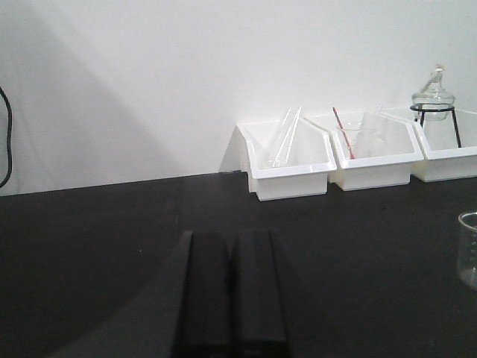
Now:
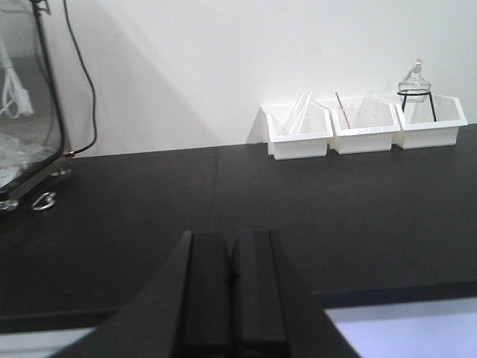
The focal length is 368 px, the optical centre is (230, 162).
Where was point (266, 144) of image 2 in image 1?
[245, 173]
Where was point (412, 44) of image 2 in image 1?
[423, 46]
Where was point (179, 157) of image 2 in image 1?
[130, 196]
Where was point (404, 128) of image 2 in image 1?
[428, 157]
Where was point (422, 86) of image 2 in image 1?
[443, 99]
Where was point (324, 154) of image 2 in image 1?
[324, 191]
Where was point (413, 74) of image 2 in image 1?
[432, 84]
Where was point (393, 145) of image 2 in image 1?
[412, 176]
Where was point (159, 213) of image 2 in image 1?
[79, 321]
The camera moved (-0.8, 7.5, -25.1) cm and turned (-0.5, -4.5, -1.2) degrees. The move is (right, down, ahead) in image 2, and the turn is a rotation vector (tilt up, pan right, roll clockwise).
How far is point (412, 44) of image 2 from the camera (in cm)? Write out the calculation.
Same point in image 1: (423, 46)
Lens distortion: small
Without the rotation = (423, 46) rotated by (0.5, 4.5, 1.2) degrees = (465, 42)
Shift in x = 465 - 412 = 53 px
Pixels from centre = 465 - 230 = 235 px
Depth = (focal length * move right - pixels from centre * move ahead) / shift = (368 * (-0.8) - 235 * (-25.1)) / 53 = (-294.4 - (-5898.5)) / 53 = 5604.1 / 53 = 105.7 cm
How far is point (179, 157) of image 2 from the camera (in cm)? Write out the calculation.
Same point in image 1: (130, 196)
Lens distortion: small
Without the rotation = (130, 196) rotated by (0.5, 4.5, 1.2) degrees = (160, 190)
Shift in y = 190 - 157 = 33 px
Pixels from centre = 190 - 162 = 28 px
Depth = (focal length * move down - pixels from centre * move ahead) / shift = (368 * 7.5 - 28 * (-25.1)) / 33 = (2760 - (-702.8)) / 33 = 3462.8 / 33 = 104.9 cm
